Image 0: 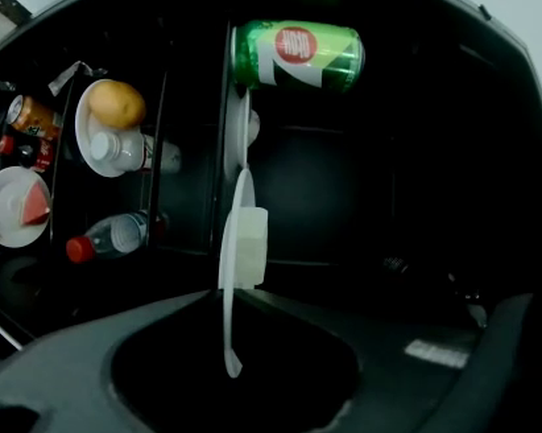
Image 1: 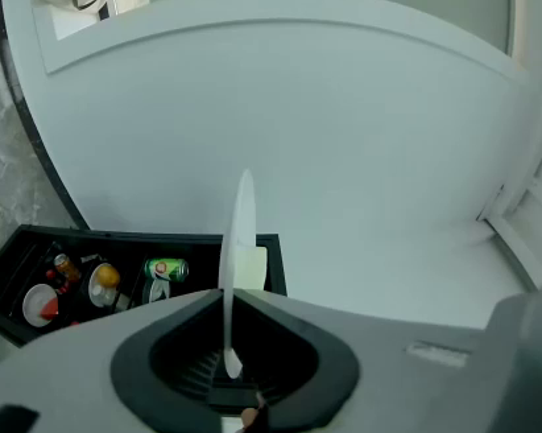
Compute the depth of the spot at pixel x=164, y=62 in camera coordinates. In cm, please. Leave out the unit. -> 44.7
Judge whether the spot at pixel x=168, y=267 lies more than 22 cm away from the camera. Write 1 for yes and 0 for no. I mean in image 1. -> 1
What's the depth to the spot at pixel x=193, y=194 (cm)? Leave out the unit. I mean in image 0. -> 37.1
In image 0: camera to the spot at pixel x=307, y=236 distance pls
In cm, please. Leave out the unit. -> 41.6
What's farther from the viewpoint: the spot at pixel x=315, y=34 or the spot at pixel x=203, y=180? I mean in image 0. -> spot at pixel x=203, y=180
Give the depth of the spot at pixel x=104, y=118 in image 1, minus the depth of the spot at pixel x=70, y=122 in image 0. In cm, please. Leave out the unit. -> 35.1
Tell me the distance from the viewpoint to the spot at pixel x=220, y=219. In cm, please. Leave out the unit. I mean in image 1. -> 86.3
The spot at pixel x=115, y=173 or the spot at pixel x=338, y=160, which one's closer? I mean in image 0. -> spot at pixel x=115, y=173
